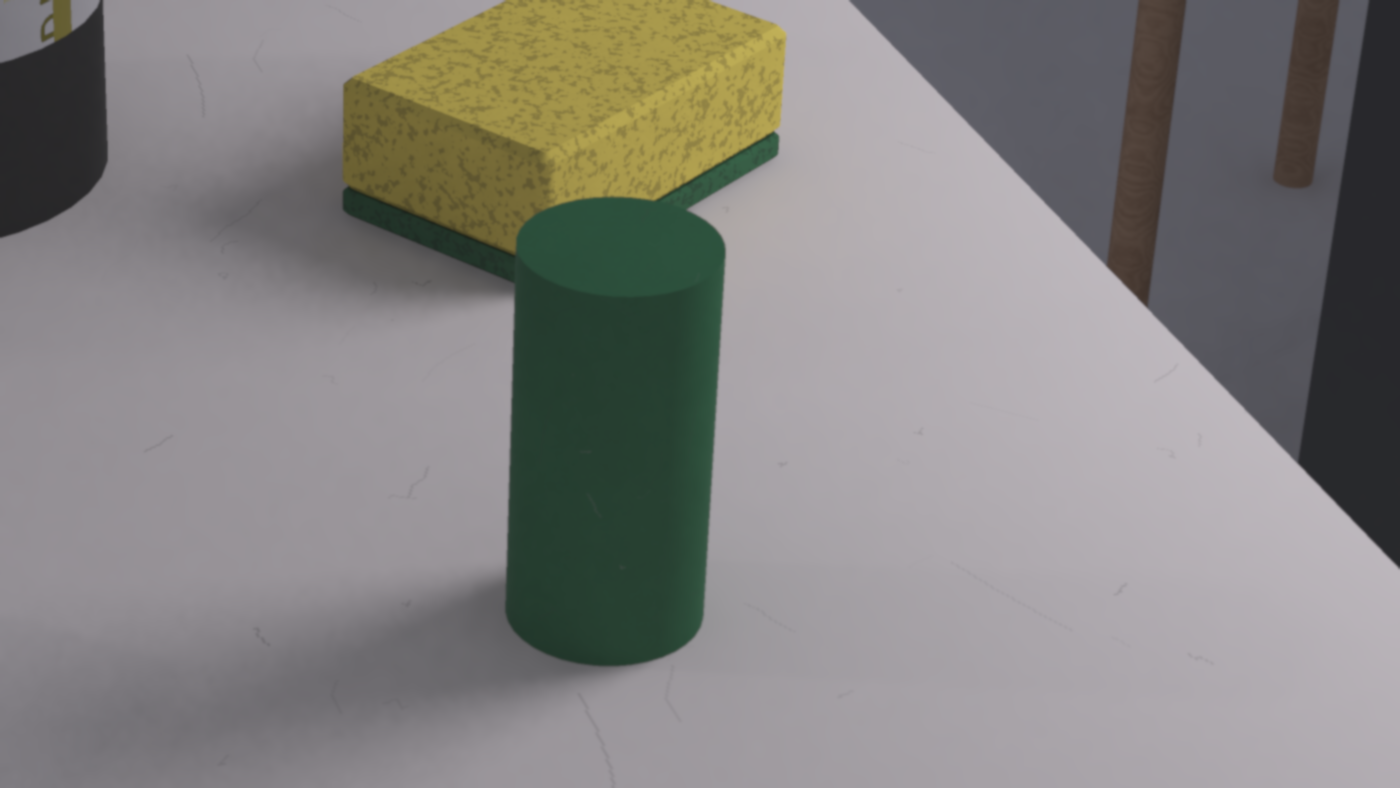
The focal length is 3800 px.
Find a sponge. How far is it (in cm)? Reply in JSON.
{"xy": [558, 117], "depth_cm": 78.0}
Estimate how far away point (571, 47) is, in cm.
80.9
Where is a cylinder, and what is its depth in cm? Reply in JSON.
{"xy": [612, 428], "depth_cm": 64.2}
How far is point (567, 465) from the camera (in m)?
0.648
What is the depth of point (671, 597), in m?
0.664
